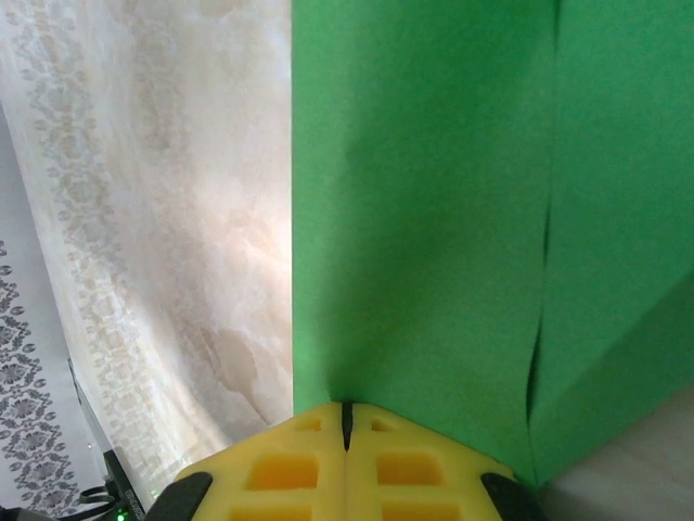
Input: Please tell me the depth of the spot at [336, 231] as seen from the camera. I need it in cm.
Output: 8.1 cm
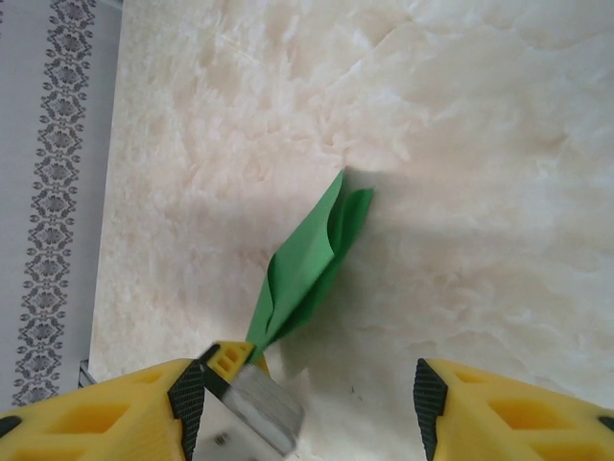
Input: Please tell me the depth of the spot at [104, 143] as seen from the camera. I need it in cm.
Output: 74.1 cm
